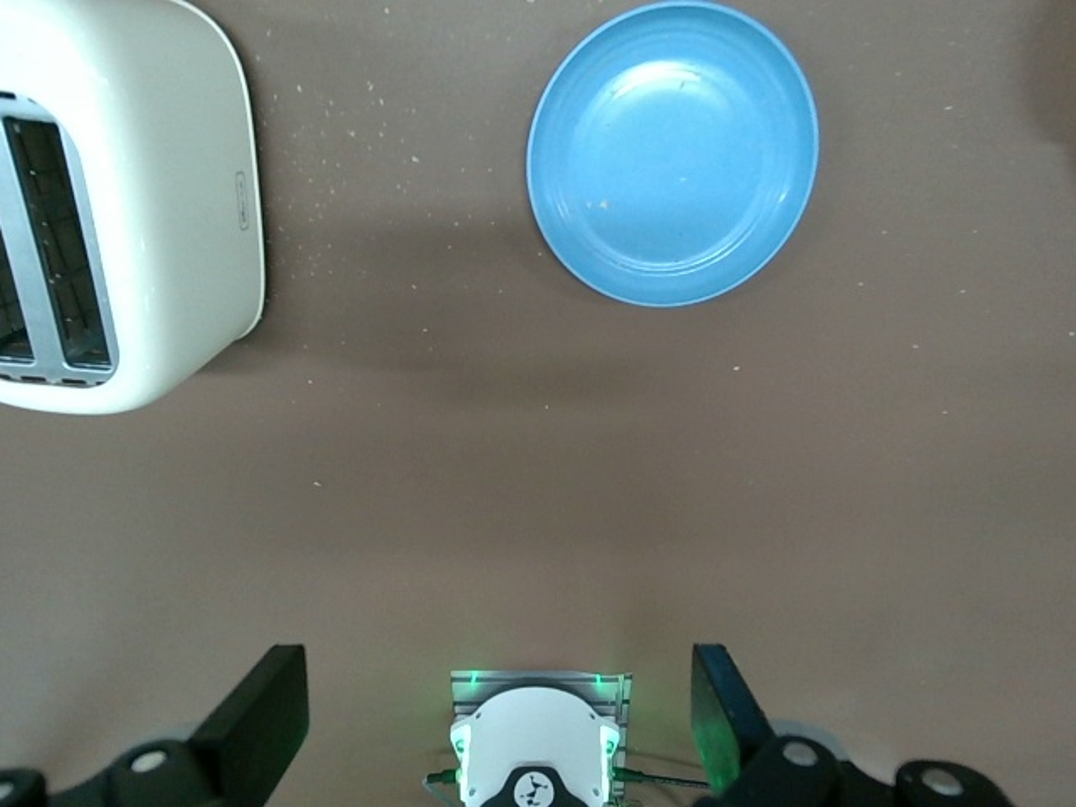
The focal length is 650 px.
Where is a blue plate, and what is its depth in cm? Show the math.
Pixel: (675, 143)
Edge pixels: (528, 153), (817, 153)
Size in the image = 817 - 528 = 289 px
Real size ≈ 19.9 cm
Distance = focal length × real size / size in the image = 650 × 19.9 / 289 = 44.8 cm
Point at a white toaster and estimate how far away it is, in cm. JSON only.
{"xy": [131, 253], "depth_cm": 33.2}
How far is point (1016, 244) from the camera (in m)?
0.494
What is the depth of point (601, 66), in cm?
42.4
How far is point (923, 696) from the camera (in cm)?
71.7
